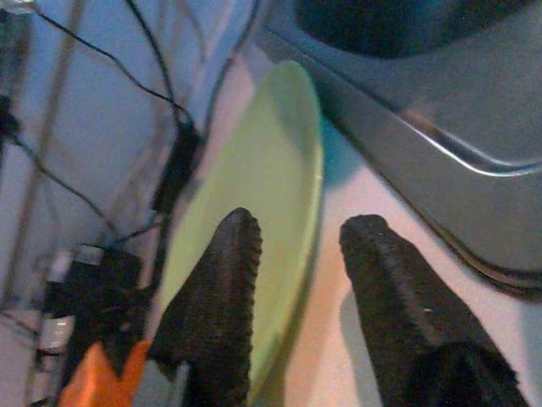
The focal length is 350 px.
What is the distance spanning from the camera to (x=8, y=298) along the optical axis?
25.44 inches

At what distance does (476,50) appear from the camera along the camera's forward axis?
0.119 metres

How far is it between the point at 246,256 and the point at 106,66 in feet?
1.540

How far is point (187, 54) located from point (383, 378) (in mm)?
495

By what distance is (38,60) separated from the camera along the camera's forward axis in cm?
42.8

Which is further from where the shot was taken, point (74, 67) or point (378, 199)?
point (74, 67)

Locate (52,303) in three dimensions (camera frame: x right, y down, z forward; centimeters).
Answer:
(-35.1, 15.6, 53.1)

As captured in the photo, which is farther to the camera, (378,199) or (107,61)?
(107,61)

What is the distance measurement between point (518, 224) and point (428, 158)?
0.128 feet

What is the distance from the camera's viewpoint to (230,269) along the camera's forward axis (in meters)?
0.072

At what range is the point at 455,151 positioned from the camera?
0.359 feet

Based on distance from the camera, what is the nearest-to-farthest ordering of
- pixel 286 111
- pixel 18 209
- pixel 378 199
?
pixel 378 199
pixel 286 111
pixel 18 209

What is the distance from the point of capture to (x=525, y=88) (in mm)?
97

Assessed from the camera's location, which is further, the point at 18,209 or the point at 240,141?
the point at 18,209

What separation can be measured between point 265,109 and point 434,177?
16.7cm

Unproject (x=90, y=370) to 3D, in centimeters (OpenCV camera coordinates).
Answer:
(-13.3, 11.9, 24.2)

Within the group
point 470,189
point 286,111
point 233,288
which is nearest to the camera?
point 233,288

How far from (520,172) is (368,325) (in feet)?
0.190

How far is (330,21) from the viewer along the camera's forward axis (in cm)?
34.5

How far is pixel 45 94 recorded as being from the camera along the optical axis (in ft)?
1.487

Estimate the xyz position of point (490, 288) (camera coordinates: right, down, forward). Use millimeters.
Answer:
(55, 21, 86)

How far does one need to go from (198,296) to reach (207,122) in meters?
0.444

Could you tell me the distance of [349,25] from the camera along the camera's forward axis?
353mm
